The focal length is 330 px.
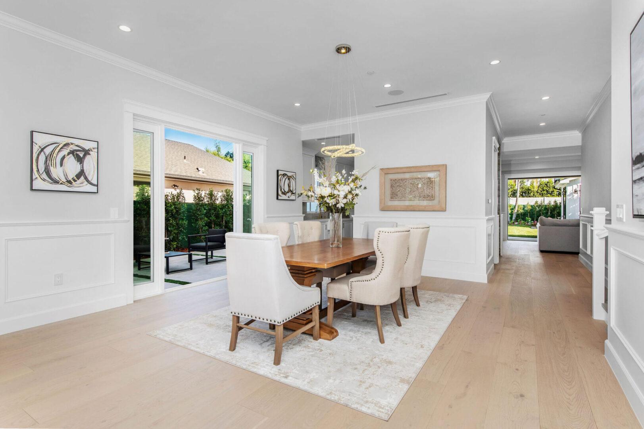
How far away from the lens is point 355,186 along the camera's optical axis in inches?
133

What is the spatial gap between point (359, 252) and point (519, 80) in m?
3.22

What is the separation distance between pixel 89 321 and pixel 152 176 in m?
1.79

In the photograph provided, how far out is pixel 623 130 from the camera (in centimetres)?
211

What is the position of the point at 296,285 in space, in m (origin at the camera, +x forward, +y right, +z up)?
(2.40, -0.19, -0.52)

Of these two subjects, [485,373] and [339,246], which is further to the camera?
[339,246]

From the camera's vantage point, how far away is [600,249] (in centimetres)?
328

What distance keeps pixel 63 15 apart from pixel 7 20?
50 centimetres

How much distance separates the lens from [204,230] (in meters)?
7.55

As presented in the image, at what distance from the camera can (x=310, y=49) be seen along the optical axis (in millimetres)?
3398

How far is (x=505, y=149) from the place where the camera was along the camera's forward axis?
7.68 m

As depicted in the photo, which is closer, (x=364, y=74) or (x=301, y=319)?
(x=301, y=319)

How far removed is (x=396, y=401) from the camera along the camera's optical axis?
185cm

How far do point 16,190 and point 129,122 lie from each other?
4.26 feet

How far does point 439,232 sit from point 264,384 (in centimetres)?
394

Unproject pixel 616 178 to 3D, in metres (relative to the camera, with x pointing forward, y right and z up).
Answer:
(2.26, 2.04, 0.25)

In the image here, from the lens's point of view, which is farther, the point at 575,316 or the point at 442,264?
the point at 442,264

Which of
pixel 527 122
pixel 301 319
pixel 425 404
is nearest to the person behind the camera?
pixel 425 404

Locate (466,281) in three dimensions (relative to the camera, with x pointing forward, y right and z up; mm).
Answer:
(4922, 2186, -1003)

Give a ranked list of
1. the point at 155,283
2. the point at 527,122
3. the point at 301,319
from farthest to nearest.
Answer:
1. the point at 527,122
2. the point at 155,283
3. the point at 301,319

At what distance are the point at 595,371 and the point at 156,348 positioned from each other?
3.15 m

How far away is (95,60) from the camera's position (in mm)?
3438

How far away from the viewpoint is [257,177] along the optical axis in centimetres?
571
